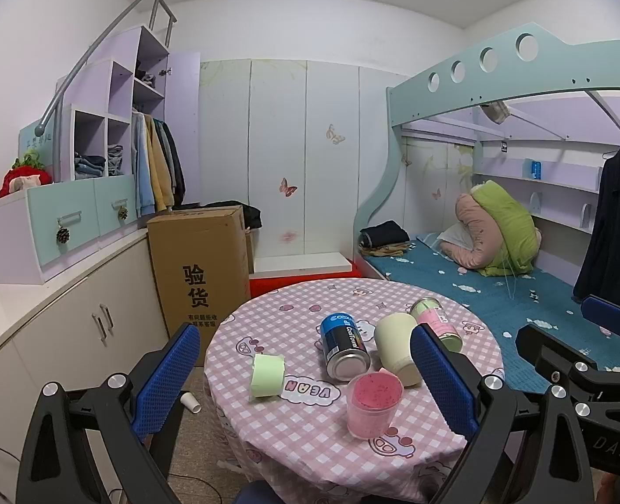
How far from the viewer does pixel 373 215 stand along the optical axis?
6.523 feet

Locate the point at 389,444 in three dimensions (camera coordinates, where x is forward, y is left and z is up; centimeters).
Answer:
(25.3, -9.7, -23.1)

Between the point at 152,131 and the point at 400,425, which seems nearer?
the point at 400,425

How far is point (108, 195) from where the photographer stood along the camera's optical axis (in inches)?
35.06

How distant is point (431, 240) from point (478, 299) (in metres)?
0.908

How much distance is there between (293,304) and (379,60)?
2000 millimetres

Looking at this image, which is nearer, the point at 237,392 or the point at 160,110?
the point at 237,392

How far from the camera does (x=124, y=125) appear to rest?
1.012 m

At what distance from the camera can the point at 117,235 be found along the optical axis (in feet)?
3.248

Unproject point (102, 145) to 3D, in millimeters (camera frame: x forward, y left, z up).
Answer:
(826, 887, 453)

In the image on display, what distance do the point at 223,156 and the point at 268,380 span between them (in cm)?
168.7

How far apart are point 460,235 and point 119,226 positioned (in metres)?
2.004

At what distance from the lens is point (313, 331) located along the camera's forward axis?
0.512 m

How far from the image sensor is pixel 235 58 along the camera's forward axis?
1.495 m

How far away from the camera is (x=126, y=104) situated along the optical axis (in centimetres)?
98.4

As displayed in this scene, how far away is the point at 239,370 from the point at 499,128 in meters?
2.365

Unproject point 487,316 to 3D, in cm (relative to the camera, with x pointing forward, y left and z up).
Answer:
(98.0, -78.8, -28.8)

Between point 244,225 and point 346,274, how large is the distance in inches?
27.67

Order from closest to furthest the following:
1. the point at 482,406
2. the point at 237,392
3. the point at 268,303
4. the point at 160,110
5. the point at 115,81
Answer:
1. the point at 482,406
2. the point at 237,392
3. the point at 268,303
4. the point at 115,81
5. the point at 160,110

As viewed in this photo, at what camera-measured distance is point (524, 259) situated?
1277 millimetres

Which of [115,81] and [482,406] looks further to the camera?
[115,81]

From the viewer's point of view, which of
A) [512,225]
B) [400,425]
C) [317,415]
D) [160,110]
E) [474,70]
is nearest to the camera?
[400,425]

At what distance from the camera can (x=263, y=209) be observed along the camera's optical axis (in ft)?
6.080
